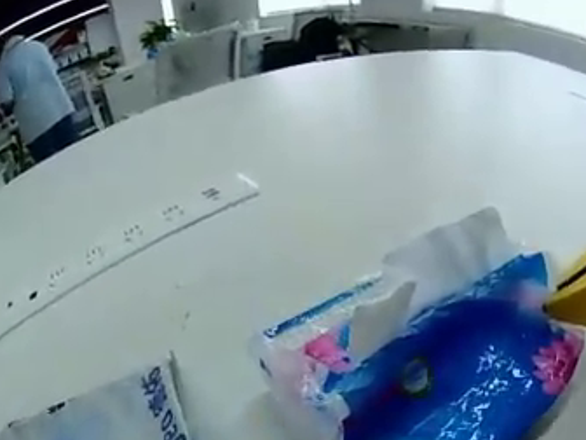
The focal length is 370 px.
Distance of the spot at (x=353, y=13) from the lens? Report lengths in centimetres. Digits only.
272.2
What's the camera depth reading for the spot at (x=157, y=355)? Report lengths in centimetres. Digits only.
20.2
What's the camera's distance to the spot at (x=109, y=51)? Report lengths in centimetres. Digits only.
448.1
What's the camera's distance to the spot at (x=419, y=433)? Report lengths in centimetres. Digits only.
11.4
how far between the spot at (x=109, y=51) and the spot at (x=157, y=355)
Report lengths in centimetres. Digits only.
563.6
